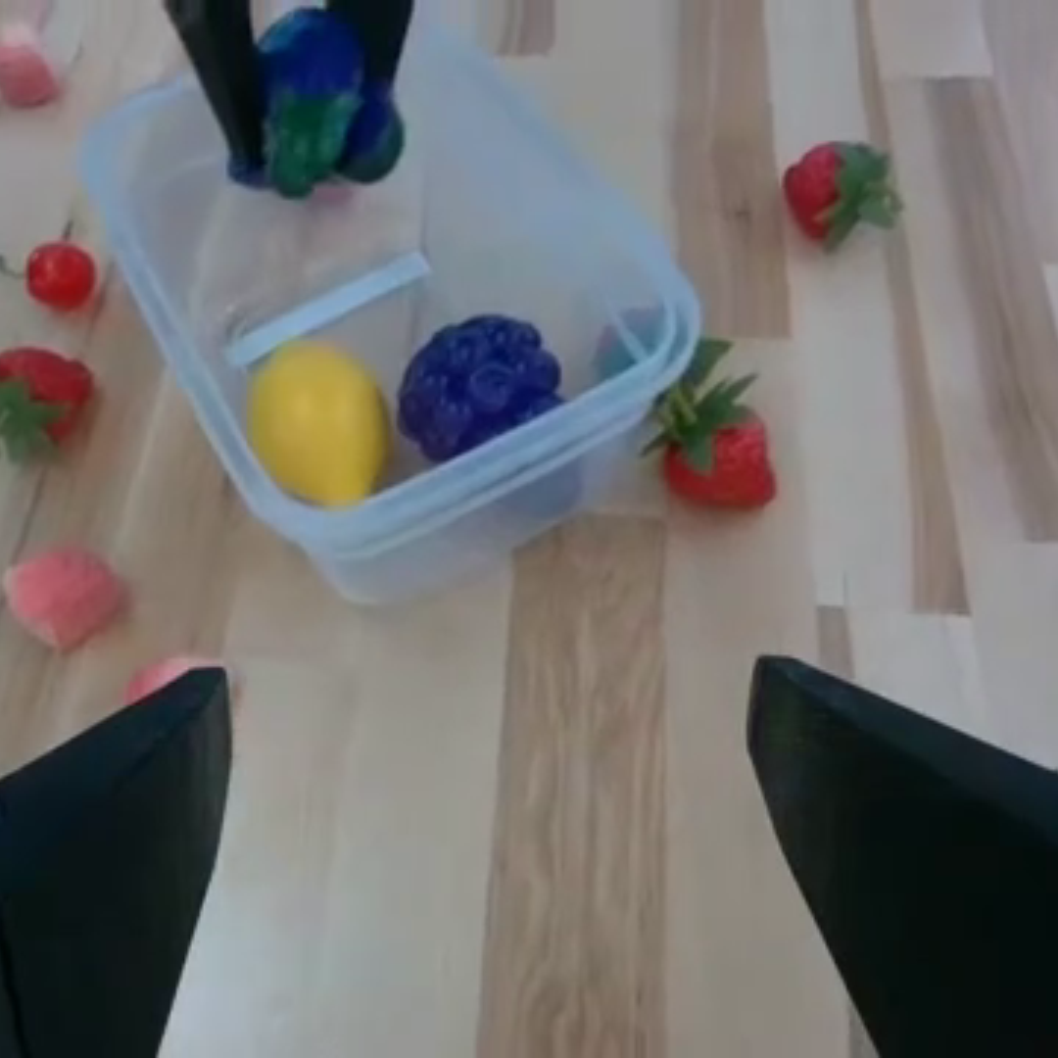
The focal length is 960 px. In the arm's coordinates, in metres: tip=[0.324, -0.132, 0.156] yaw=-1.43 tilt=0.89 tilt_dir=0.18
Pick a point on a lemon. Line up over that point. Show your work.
Lemon: pixel (312, 401)
Where the gripper would land: (468, 932)
Error right in the picture ≈ -0.041 m
Error up in the picture ≈ 0.143 m
Picture right, in the arm's axes = (cos(yaw), sin(yaw)) = (cos(-1.43), sin(-1.43)) = (0.140, -0.990)
Picture up, in the arm's axes = (-sin(yaw), cos(yaw)) = (0.990, 0.140)
Move = error right · picture right + error up · picture up = -0.041 · (0.140, -0.990) + 0.143 · (0.990, 0.140) = (0.136, 0.061) m
Goal = tip + move = (0.324, -0.132) + (0.136, 0.061) = (0.460, -0.071) m
Distance to move = √(0.136² + 0.061²) = 0.149 m
Lined up already (within 0.02 m)? 0.149 ≥ 0.02, so no
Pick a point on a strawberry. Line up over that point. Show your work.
Strawberry: pixel (836, 186)
Where the gripper would land: (468, 932)
Error right in the picture ≈ 0.136 m
Error up in the picture ≈ 0.233 m
Picture right, in the arm's axes = (cos(yaw), sin(yaw)) = (cos(-1.43), sin(-1.43)) = (0.140, -0.990)
Picture up, in the arm's axes = (-sin(yaw), cos(yaw)) = (0.990, 0.140)
Move = error right · picture right + error up · picture up = 0.136 · (0.140, -0.990) + 0.233 · (0.990, 0.140) = (0.250, -0.102) m
Goal = tip + move = (0.324, -0.132) + (0.250, -0.102) = (0.574, -0.234) m
Distance to move = √(0.250² + (-0.102)²) = 0.270 m
Lined up already (within 0.02 m)? 0.270 ≥ 0.02, so no
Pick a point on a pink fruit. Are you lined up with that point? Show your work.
Pink fruit: pixel (66, 592)
Where the gripper would land: (468, 932)
Error right in the picture ≈ -0.118 m
Error up in the picture ≈ 0.094 m
Picture right, in the arm's axes = (cos(yaw), sin(yaw)) = (cos(-1.43), sin(-1.43)) = (0.140, -0.990)
Picture up, in the arm's axes = (-sin(yaw), cos(yaw)) = (0.990, 0.140)
Move = error right · picture right + error up · picture up = -0.118 · (0.140, -0.990) + 0.094 · (0.990, 0.140) = (0.077, 0.130) m
Goal = tip + move = (0.324, -0.132) + (0.077, 0.130) = (0.401, -0.002) m
Distance to move = √(0.077² + 0.130²) = 0.151 m
Lined up (within 0.02 m)? 0.151 ≥ 0.02, so no
